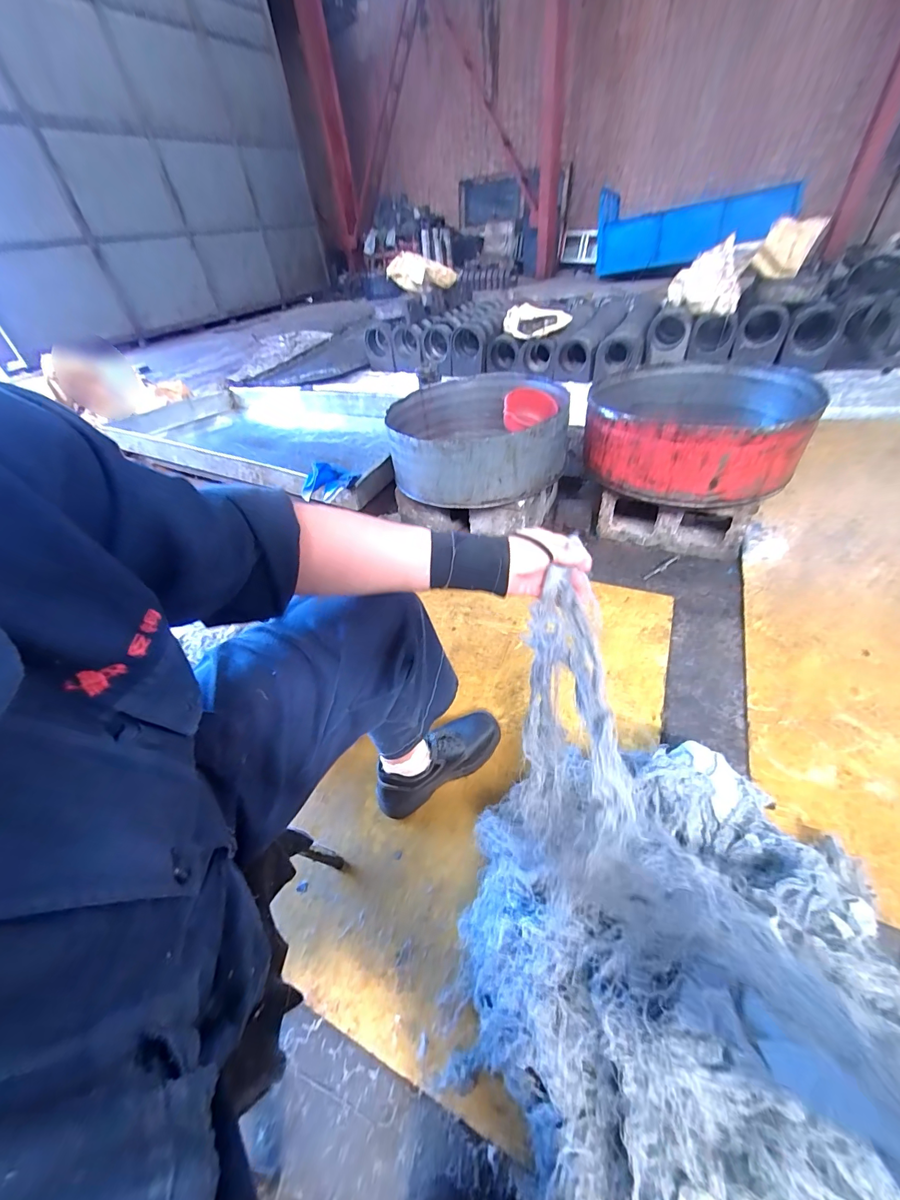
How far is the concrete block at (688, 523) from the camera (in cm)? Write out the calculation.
Edges: (596, 520), (746, 532)
True span ~ 43.7 cm
Apparent span = sqrt((746 - 596)**2 + (532 - 520)**2) = 150 px
Focal length ~ 410 px
Depth = focal length * true span / apparent span = 410 * 43.7 / 150 = 119.4 cm
